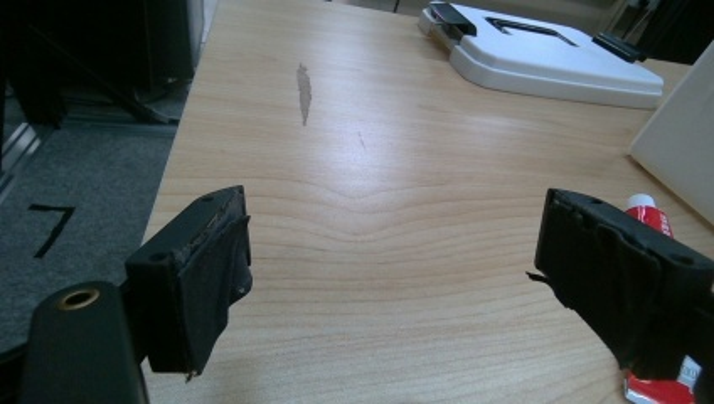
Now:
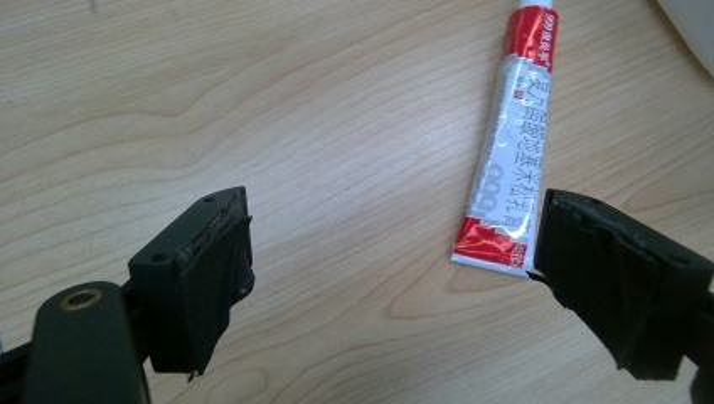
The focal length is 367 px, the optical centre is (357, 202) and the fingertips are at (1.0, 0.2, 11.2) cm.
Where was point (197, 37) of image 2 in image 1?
[378, 159]
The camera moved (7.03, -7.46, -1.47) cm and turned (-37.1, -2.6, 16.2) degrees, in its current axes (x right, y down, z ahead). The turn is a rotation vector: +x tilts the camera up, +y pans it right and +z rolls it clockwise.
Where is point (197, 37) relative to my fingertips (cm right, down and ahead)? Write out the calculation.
Same point in image 1: (378, 159)
Lens distortion: small
With the camera's turn undone = (378, 159) rotated by (37.1, 2.6, -16.2) degrees = (345, -156)
Parallax in y = -156 - 37 = -193 px
Pixels from centre = -156 - 202 = -358 px
Depth = (focal length · move down - pixels from centre · move ahead) / parallax = (367 · (-7.46) - (-358) · (-1.47)) / (-193) = (-2737.82 - 526.26) / (-193) = -3264.08 / (-193) = 16.9 cm
Right of the camera = (x - centre x) · depth / focal length = (197 - 357) · 16.9 / 367 = -7.4 cm
Down from the camera = (y - centre y) · depth / focal length = (37 - 202) · 16.9 / 367 = -7.6 cm
From the fingertips = (right, down, depth) - fingertips = (-7.4, -7.6, 16.9) - (1.0, 0.2, 11.2) = (-8.4, -7.8, 5.7) cm
Between the fingers? no
